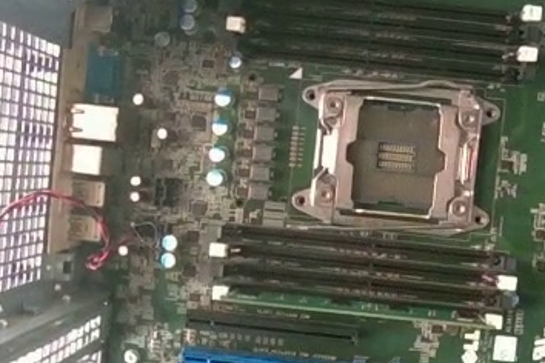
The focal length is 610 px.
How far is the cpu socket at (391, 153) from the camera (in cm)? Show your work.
Real size ≈ 8.4 cm
Edge pixels: (315, 150), (477, 158)
Size in the image = √((477 − 315)² + (158 − 150)²) = 162 px
Distance from the camera = focal length × real size ÷ size in the image = 610 × 8.4 ÷ 162 = 31.6 cm
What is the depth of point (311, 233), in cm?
32.2
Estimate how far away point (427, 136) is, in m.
0.318
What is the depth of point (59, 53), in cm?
28.7
